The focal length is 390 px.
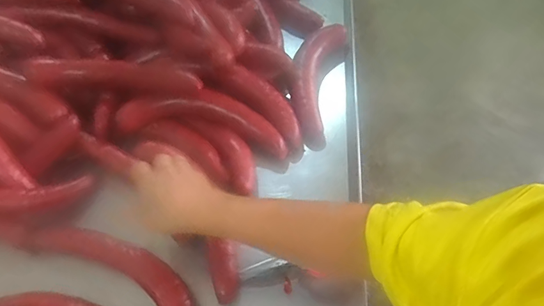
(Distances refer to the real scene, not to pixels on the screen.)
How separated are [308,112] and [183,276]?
293mm

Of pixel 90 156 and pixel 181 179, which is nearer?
pixel 181 179

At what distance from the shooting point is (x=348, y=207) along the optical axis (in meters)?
0.371

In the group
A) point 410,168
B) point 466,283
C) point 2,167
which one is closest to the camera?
point 466,283

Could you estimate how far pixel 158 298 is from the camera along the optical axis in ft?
1.478

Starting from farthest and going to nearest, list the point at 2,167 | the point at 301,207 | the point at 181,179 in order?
the point at 2,167
the point at 181,179
the point at 301,207

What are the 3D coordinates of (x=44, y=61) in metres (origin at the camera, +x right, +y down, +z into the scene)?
(-0.323, -0.130, 0.571)

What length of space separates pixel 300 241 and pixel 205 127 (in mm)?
264

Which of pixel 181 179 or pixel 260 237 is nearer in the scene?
pixel 260 237

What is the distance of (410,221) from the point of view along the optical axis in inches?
12.73

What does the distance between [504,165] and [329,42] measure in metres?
1.342

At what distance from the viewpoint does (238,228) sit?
39.0 cm

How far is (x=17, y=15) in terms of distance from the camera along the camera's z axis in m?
0.605

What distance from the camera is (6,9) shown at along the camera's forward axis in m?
0.599

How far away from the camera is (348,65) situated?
66.7cm

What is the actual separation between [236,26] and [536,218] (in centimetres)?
50.0

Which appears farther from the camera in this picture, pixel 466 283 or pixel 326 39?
pixel 326 39

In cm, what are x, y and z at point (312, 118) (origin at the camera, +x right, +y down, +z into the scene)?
(6.2, -5.2, 58.9)

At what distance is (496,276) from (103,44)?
64.2cm

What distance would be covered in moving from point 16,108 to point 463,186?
138.8cm

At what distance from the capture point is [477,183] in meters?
1.418

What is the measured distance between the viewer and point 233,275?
46.4cm

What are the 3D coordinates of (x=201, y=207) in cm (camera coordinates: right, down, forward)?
(-7.2, 5.6, 40.3)
